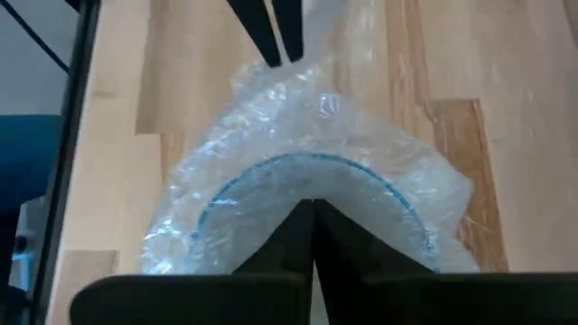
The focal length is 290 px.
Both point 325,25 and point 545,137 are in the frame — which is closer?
point 545,137

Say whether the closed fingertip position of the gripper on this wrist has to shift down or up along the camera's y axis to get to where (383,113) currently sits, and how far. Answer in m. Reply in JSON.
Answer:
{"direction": "up", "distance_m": 0.056}

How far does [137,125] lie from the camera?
244 mm

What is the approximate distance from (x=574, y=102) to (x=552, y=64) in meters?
0.031

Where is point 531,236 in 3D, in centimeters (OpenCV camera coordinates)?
(15.6, 4.7, 18.6)

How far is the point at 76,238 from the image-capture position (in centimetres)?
22.7

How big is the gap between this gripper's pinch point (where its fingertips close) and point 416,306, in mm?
70

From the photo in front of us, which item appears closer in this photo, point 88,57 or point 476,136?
point 476,136

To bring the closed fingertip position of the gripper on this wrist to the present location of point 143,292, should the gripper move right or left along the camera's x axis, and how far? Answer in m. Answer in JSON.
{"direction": "left", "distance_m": 0.027}

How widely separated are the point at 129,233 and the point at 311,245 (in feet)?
0.652

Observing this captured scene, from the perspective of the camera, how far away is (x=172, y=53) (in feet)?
0.841

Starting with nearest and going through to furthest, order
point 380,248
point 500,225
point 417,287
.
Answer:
point 417,287 < point 380,248 < point 500,225

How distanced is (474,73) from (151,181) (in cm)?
26.0

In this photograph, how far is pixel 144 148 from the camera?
0.779 ft

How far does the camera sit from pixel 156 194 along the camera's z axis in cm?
22.7

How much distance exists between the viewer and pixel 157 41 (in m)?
0.262

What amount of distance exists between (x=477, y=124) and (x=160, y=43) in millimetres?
267

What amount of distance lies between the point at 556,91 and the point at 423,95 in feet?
0.297

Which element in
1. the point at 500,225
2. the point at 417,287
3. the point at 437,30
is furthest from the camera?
the point at 437,30

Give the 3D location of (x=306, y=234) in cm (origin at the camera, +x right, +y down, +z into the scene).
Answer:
(0.5, 1.8, 7.5)

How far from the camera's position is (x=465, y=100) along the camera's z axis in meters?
0.213

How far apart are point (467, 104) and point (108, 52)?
30.5 cm

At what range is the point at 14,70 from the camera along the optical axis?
0.595 m

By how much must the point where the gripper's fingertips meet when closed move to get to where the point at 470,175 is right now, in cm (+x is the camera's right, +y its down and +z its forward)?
(11.5, -1.0, 9.1)

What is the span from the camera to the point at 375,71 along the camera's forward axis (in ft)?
0.745

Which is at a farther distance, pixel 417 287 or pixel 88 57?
pixel 88 57

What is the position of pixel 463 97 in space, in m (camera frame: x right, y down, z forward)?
(0.129, -0.048, 0.213)
